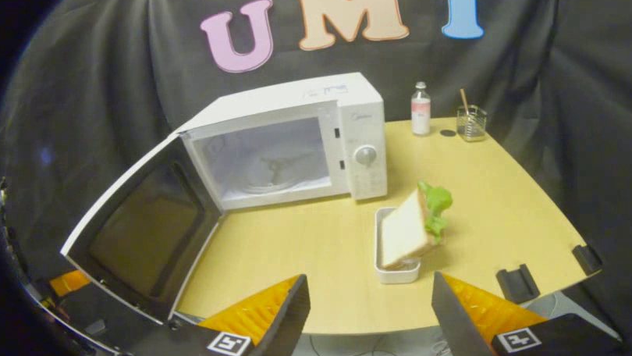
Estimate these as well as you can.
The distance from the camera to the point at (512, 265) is 31cm.
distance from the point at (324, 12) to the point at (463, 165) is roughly 67cm
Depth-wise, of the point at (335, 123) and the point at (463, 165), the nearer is the point at (335, 123).
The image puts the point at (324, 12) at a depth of 62cm.
